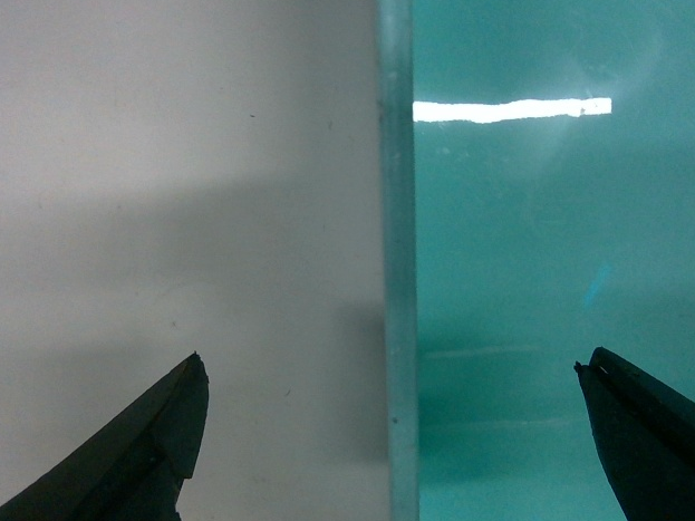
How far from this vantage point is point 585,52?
138 millimetres

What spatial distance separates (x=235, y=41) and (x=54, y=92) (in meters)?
0.059

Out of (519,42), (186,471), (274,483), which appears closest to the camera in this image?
(186,471)

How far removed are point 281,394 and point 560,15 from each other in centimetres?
15.4

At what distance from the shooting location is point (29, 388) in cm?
16.0

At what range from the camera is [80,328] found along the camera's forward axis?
0.513ft

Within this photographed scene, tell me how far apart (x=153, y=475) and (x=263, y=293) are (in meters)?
0.082

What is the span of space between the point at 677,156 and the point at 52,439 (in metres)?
0.237

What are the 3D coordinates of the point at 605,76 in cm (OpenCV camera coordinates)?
(8.1, -5.8, 14.0)

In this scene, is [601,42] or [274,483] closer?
[601,42]

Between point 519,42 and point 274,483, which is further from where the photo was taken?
point 274,483

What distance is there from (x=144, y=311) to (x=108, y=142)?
0.185 feet

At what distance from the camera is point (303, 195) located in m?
0.148

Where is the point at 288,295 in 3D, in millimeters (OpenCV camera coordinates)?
(-20, 12, 154)

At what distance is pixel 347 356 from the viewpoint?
0.158 metres

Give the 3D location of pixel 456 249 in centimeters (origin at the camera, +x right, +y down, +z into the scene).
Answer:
(3.6, -0.4, 14.7)

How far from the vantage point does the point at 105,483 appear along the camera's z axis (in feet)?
0.210

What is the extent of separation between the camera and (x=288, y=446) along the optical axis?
0.547 feet

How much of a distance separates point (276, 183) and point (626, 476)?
0.119 meters

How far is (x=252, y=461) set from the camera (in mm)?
167

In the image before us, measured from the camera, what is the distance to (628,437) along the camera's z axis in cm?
8.2

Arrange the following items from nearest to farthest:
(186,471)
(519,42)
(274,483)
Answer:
(186,471) < (519,42) < (274,483)
